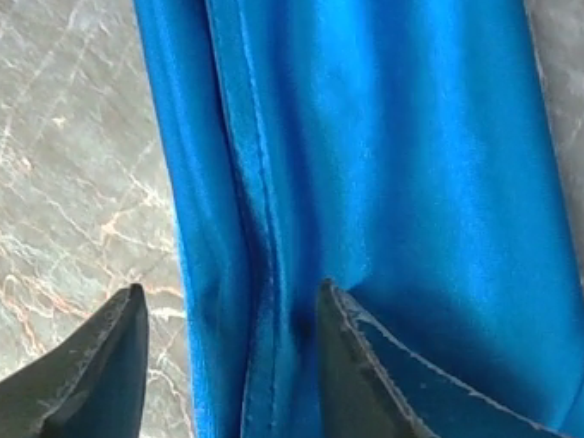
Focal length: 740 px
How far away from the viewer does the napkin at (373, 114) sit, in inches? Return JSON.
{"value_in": 6.1}
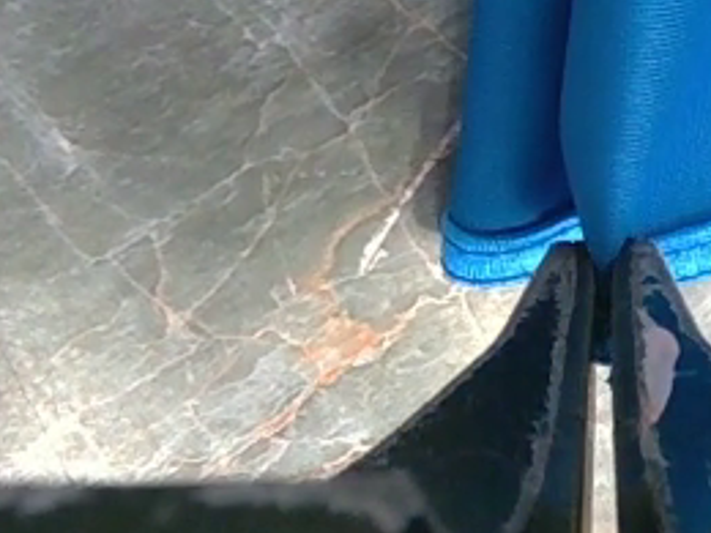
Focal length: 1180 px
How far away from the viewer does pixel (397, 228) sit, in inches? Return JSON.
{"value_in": 6.4}
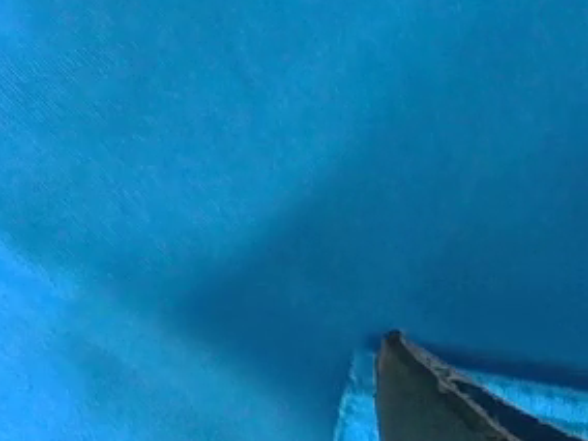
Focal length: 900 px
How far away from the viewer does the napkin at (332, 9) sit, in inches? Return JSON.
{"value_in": 6.0}
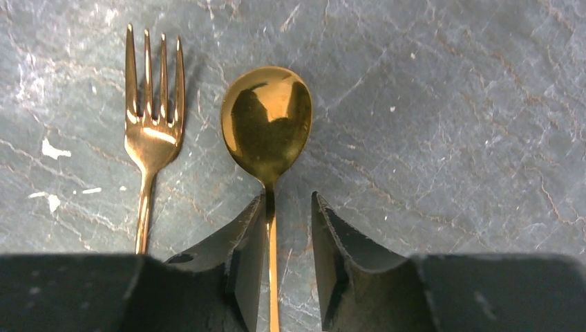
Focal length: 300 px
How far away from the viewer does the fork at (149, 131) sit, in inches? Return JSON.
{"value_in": 5.1}
